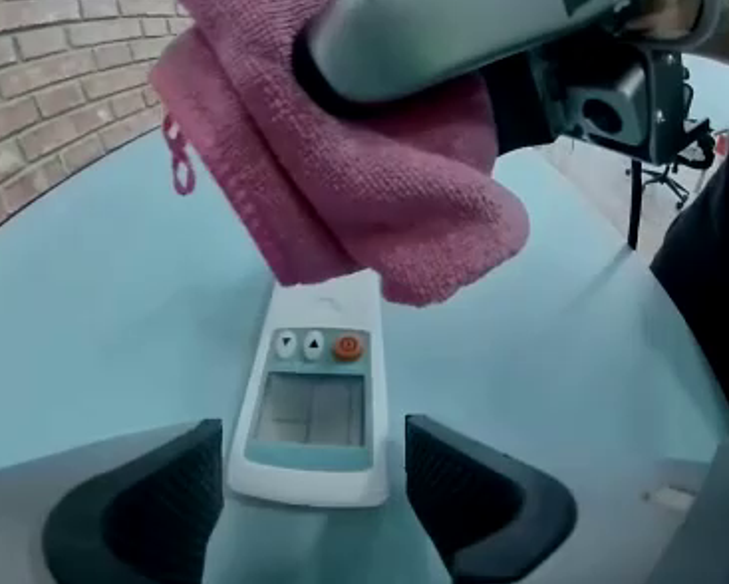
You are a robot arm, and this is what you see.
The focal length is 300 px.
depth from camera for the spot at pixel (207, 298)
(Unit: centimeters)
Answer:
17.1 centimeters
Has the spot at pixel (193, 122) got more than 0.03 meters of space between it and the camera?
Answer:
yes
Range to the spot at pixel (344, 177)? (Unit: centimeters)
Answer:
7.3 centimeters
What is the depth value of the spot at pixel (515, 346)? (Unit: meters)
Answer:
0.157 meters
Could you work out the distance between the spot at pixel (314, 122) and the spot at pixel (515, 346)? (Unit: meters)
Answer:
0.148 meters
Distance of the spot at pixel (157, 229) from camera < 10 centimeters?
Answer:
no
